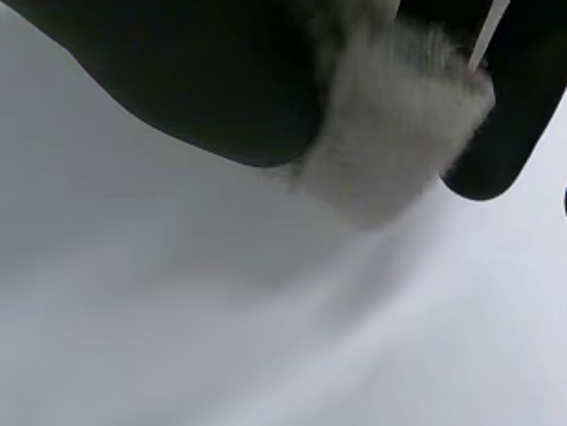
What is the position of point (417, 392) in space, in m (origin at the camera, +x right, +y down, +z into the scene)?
(0.041, 0.054, 0.215)

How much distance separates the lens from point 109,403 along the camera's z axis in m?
0.177

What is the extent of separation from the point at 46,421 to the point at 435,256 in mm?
122

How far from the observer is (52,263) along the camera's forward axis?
0.178 meters

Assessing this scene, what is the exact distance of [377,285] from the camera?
216mm

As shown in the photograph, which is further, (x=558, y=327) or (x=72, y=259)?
(x=558, y=327)

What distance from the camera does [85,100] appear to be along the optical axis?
190mm

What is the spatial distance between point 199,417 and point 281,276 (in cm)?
4.4

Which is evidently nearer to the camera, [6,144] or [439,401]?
[6,144]

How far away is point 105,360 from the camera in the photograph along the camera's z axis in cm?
17.8

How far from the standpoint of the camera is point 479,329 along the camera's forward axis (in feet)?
0.758

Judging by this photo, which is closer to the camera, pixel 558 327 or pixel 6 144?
pixel 6 144

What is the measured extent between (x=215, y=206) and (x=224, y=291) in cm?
2.3

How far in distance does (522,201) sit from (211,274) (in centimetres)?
12.2

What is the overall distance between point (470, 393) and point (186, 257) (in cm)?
10.1

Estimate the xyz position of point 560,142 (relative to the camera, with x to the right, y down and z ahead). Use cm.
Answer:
(10.8, -2.8, 27.0)

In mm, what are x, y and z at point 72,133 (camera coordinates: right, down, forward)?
(-51, -20, 187)

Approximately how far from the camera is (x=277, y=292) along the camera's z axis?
20.2cm

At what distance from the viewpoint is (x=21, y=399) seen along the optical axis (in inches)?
6.68

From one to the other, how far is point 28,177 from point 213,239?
47mm

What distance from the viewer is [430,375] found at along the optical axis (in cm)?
21.9
